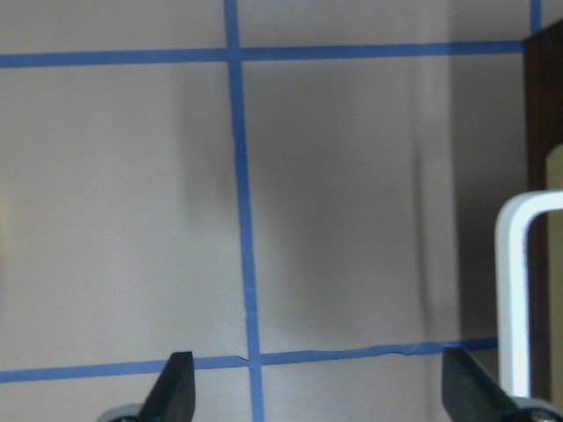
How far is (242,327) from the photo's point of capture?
0.33 meters

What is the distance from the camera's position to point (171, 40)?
0.30 meters

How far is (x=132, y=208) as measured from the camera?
1.039 feet

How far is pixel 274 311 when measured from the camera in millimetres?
333

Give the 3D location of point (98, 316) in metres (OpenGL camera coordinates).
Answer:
(-0.147, -0.082, -0.323)

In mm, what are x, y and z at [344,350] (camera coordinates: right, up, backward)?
(50, -115, -340)

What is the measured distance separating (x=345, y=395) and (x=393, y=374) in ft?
0.15

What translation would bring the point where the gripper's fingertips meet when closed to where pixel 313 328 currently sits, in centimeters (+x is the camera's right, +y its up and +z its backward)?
(1.2, -3.8, -17.6)

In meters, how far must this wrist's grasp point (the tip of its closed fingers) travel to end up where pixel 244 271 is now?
0.17

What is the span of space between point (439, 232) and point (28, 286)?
33.0 centimetres

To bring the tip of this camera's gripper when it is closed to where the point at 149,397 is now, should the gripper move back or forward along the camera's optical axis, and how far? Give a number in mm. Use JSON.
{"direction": "back", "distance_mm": 45}

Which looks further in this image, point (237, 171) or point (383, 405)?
point (383, 405)

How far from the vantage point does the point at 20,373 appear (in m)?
0.32

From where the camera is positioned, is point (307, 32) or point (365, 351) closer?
point (307, 32)

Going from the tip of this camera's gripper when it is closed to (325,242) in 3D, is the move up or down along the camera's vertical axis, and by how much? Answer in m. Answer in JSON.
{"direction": "up", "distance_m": 0.033}

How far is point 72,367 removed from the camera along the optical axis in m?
0.33

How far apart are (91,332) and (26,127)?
0.17 metres

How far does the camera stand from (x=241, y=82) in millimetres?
312

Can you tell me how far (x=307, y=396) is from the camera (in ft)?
1.12

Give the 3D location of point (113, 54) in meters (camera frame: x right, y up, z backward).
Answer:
(-0.126, 0.118, -0.303)

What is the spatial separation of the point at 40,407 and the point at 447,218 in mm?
365

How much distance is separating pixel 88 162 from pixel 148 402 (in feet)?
0.80

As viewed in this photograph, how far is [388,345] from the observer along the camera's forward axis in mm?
343

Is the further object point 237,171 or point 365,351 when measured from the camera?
point 365,351

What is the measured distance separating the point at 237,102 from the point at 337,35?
93mm
